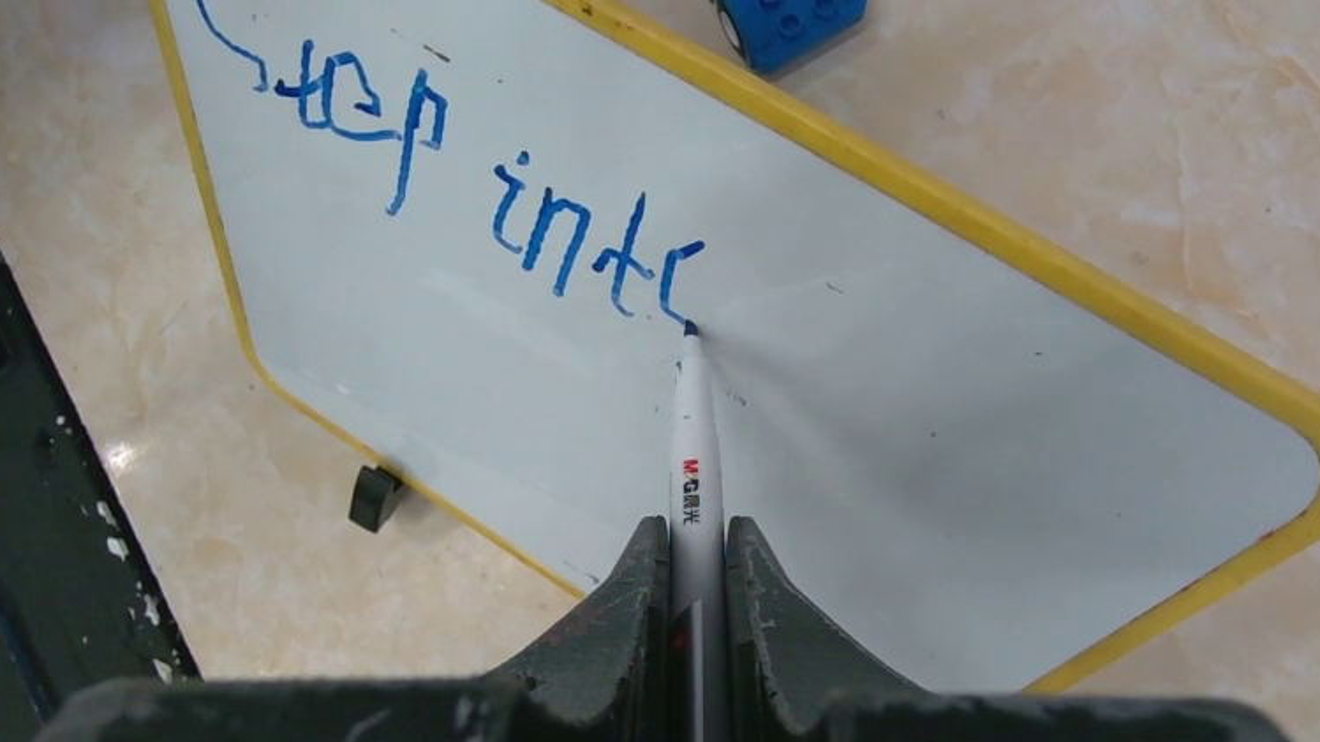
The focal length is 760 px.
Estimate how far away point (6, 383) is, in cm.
34.2
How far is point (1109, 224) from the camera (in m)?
0.314
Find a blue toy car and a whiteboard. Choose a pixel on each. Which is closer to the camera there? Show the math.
Blue toy car: at (774, 39), depth ≈ 30.6 cm
Whiteboard: at (499, 194), depth ≈ 18.5 cm
Comparison: 18.5 < 30.6
Answer: whiteboard
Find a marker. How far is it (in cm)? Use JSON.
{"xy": [697, 519], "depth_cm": 13.3}
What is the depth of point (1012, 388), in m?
0.152
